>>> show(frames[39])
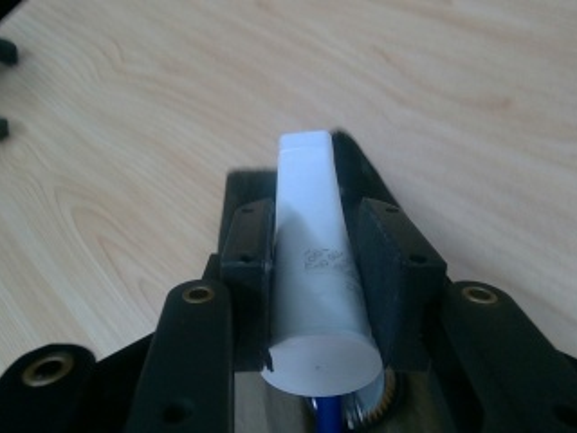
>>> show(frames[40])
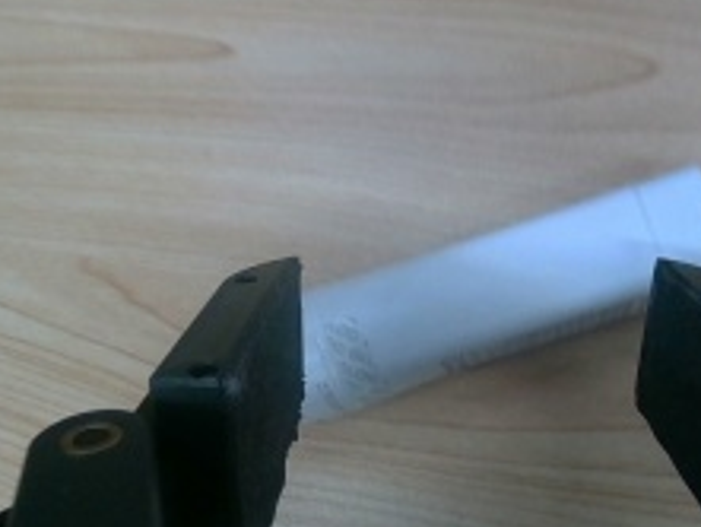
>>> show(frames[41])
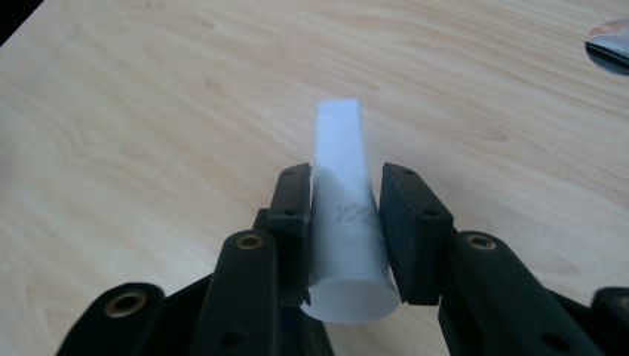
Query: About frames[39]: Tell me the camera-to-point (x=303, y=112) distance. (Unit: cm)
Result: about 27.0 cm
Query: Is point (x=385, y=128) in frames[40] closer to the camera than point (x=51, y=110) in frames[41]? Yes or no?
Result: yes
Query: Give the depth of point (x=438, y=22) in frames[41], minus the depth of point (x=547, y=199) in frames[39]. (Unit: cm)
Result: 5.5 cm
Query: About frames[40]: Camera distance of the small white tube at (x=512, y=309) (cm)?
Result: about 11.7 cm
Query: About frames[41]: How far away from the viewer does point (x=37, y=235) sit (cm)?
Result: about 27.4 cm
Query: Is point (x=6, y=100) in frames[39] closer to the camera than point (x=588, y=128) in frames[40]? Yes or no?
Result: no
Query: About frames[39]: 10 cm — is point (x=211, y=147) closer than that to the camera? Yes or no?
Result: no
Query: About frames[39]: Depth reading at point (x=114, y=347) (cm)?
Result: about 23.5 cm
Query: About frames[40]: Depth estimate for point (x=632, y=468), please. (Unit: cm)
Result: about 12.2 cm
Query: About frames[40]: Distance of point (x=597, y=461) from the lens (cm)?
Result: about 12.4 cm
